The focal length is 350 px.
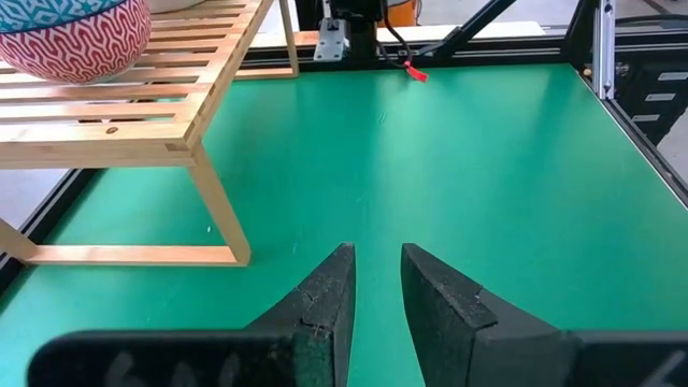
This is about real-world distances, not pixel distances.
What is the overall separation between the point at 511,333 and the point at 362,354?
258 mm

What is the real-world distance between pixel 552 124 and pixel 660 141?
39.8cm

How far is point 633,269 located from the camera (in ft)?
1.07

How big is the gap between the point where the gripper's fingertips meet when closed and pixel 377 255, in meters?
0.25

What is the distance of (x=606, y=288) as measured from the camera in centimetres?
31.4

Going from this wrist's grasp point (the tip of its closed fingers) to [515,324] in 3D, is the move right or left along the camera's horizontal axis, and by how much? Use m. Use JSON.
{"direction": "right", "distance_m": 0.019}

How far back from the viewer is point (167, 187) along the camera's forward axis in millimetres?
438

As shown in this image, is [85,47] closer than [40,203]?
Yes

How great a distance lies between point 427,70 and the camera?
594 mm

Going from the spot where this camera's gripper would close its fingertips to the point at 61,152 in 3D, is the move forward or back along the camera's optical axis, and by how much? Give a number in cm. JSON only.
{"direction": "forward", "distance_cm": 13.1}

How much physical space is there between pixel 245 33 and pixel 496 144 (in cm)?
33.0

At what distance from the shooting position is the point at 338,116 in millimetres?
519

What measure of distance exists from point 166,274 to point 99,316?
0.07 metres

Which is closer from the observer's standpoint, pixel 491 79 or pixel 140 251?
pixel 140 251

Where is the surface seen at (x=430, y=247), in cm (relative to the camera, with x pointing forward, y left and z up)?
(35.6, -8.5, -5.2)

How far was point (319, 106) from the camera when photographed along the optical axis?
0.54 meters

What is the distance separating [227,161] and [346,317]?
0.43 metres

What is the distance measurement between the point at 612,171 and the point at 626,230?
9.2 cm

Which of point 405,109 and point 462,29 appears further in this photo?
point 462,29

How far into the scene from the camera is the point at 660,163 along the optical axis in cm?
41.6

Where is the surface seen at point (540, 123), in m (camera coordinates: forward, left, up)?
(0.482, -0.269, 0.103)

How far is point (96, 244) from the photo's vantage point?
15.10 inches

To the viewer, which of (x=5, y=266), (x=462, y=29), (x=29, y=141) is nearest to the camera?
(x=29, y=141)

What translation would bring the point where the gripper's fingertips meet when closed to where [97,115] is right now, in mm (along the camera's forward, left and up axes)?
(143, 193, 79)

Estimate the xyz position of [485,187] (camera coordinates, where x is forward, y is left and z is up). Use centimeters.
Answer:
(40.7, -16.2, 1.1)

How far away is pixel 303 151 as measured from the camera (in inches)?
18.47

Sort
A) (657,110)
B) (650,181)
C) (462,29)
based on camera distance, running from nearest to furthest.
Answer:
(650,181)
(462,29)
(657,110)
